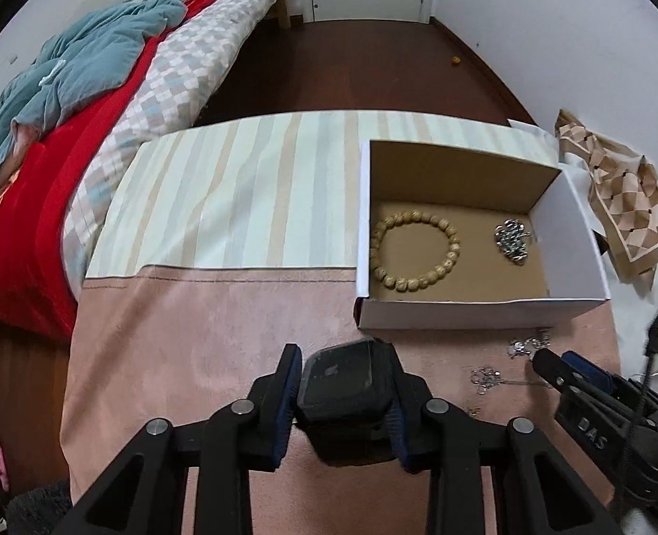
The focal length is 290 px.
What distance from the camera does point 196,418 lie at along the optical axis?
0.602 feet

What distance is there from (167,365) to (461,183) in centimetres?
28.7

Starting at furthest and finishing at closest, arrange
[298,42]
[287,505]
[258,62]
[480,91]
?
[298,42], [258,62], [480,91], [287,505]

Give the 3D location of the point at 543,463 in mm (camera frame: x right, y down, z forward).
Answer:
(56, 51, 47)

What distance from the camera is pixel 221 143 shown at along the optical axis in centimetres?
30.6

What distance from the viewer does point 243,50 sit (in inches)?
54.24

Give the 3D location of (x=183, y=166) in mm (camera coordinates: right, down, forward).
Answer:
(-171, -119, 296)

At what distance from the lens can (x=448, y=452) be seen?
0.191 ft

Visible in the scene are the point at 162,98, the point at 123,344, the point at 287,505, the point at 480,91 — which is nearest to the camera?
the point at 287,505

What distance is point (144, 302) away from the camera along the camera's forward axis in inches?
8.61

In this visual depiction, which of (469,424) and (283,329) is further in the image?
(283,329)

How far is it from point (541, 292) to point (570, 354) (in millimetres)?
65

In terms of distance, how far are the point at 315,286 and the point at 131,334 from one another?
17.2 cm

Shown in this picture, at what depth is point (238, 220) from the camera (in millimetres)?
252

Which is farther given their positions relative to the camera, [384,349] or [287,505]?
[287,505]

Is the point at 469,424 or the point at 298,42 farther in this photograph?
the point at 298,42

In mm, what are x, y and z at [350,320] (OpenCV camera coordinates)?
(16, 39, 211)

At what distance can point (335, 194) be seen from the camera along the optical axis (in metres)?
0.261

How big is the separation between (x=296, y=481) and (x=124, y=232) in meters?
0.294

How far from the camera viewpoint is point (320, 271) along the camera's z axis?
229 mm

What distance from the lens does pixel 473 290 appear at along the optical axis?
0.213 m

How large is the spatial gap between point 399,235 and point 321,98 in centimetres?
105.9

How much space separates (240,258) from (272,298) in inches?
1.87
